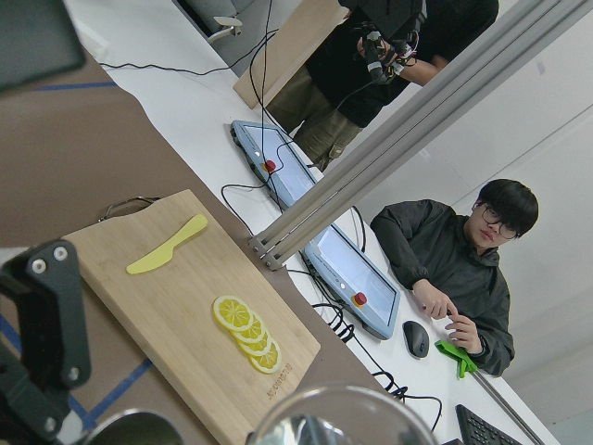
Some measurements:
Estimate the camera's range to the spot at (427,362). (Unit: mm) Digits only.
1127
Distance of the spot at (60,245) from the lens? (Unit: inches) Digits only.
6.7
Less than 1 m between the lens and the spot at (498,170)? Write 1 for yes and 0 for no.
0
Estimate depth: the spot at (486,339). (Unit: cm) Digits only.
131.4
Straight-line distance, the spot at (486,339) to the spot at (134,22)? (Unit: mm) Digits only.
1368
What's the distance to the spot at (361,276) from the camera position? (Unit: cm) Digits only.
110.2
